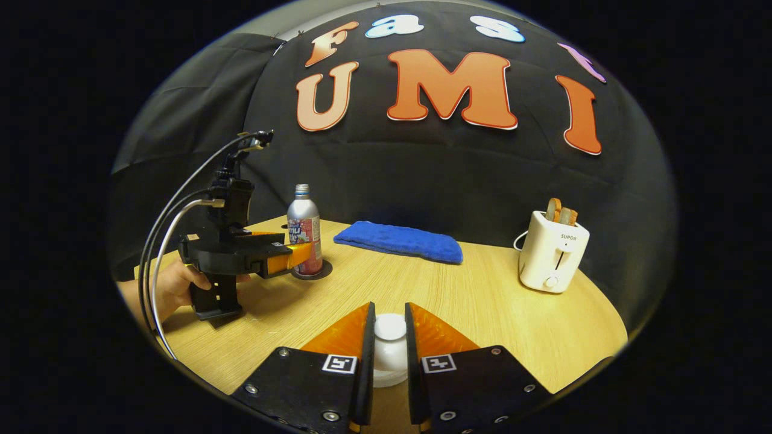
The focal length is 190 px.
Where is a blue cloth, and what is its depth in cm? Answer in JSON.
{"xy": [387, 239], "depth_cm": 55.7}
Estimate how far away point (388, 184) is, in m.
0.618
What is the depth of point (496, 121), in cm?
40.0
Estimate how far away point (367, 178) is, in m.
0.635
